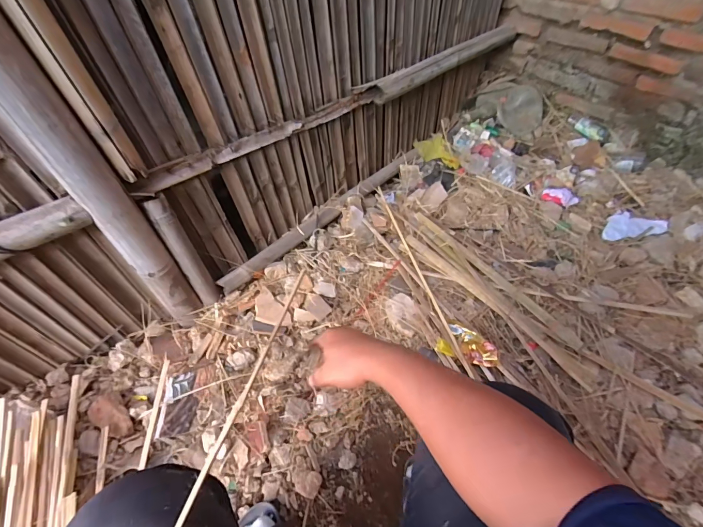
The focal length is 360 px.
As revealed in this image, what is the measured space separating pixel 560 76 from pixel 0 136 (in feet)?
5.504

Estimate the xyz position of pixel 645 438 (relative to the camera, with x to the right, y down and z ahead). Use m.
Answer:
(0.599, 0.357, 0.726)

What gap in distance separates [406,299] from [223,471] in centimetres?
56.4

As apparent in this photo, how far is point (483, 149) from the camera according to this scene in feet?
4.373

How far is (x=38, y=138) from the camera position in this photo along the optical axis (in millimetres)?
528

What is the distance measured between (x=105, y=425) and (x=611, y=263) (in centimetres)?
131.2

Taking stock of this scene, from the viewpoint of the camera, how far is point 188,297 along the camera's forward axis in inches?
34.42

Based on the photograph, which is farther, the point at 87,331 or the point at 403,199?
the point at 403,199

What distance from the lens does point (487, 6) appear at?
125.4cm

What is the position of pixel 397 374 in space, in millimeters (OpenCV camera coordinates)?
(51, 124, 396)

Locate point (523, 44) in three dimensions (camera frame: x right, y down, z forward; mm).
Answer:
(696, -884, 1442)

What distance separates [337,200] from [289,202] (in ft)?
0.570

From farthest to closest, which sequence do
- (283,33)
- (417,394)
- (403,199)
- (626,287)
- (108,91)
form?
1. (403,199)
2. (626,287)
3. (283,33)
4. (108,91)
5. (417,394)

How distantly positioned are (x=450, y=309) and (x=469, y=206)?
41.0cm

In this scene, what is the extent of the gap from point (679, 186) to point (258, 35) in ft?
4.543

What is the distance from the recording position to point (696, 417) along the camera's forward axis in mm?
732

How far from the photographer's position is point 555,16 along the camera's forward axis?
132.3cm

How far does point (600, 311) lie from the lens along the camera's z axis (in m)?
0.897

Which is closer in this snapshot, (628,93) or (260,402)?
(260,402)

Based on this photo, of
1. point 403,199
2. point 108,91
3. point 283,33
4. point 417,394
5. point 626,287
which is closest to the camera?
point 417,394

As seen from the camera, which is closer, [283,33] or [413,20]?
[283,33]

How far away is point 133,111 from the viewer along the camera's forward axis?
64.5 centimetres

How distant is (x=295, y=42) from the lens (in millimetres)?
793
